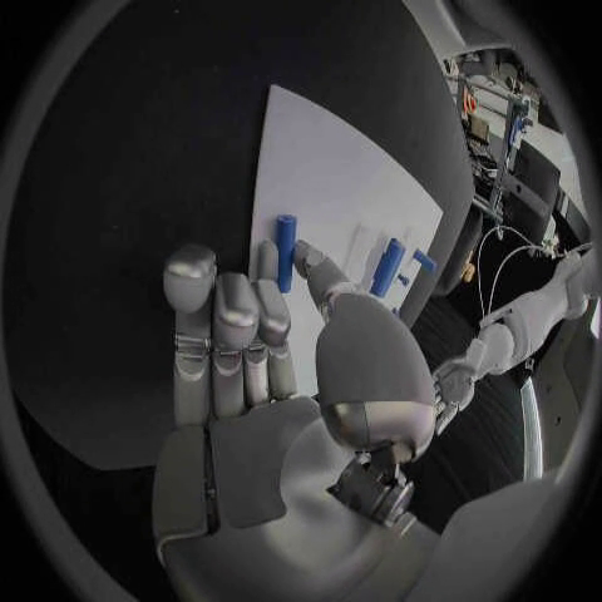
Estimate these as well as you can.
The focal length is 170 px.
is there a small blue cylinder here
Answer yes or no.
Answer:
yes
